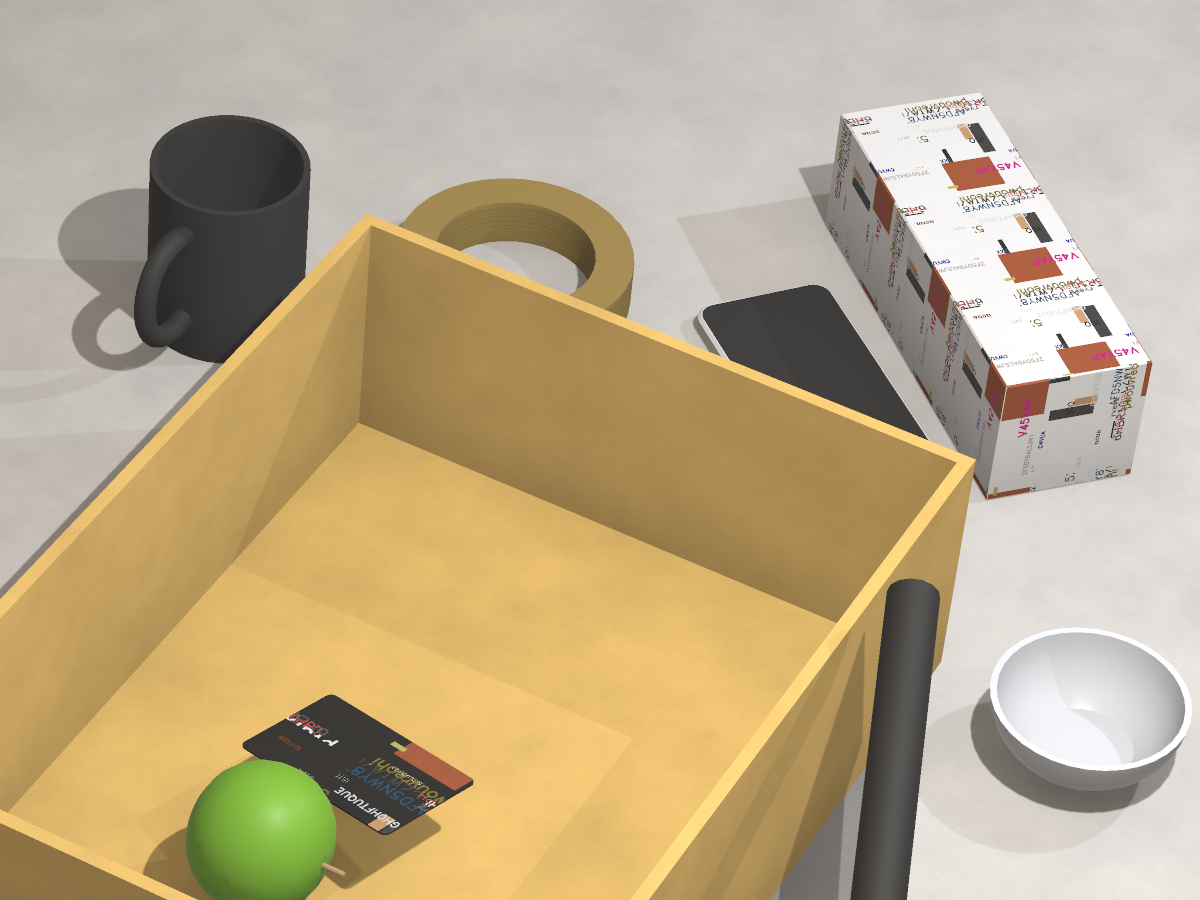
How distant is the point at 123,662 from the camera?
7.063ft

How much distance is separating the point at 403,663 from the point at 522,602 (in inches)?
2.64

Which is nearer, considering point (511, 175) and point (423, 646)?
point (423, 646)

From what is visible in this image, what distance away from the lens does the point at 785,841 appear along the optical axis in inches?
82.17

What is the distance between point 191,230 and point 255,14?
0.277 m

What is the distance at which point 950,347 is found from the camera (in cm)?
230.9

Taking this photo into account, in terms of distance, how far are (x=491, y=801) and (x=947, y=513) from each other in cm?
22.9

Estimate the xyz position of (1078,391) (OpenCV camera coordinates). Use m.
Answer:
(0.217, -0.026, 2.271)

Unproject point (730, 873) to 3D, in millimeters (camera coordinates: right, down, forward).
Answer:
(53, 171, 2026)

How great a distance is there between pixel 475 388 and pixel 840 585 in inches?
7.40

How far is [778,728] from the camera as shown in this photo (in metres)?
2.009

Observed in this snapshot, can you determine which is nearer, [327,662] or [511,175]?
[327,662]

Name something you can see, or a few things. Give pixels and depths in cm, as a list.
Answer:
- mug (221, 233): 227.7 cm
- bowl (1089, 707): 219.6 cm

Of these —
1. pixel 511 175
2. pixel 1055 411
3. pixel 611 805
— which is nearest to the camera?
pixel 611 805

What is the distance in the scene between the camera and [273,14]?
8.305 ft

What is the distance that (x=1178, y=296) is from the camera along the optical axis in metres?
2.420

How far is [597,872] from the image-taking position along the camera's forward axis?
2101 millimetres

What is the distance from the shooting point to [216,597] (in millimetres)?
2206
